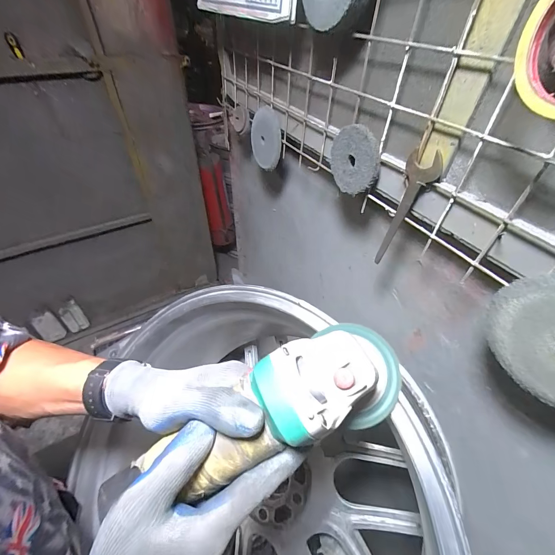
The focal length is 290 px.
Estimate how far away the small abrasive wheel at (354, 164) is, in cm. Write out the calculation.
Opposite edges: (354, 123), (354, 196)
Actual span ≈ 9.8 cm
Span in the image = 196 - 123 = 73 px
Distance = focal length · actual span / span in the image = 290 · 9.8 / 73 = 38.9 cm
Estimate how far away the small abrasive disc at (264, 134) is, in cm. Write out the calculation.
Opposite edges: (264, 105), (267, 171)
Actual span ≈ 13.1 cm
Span in the image = √((267 - 264)² + (171 - 105)²) = 66 px
Distance = focal length · actual span / span in the image = 290 · 13.1 / 66 = 57.6 cm
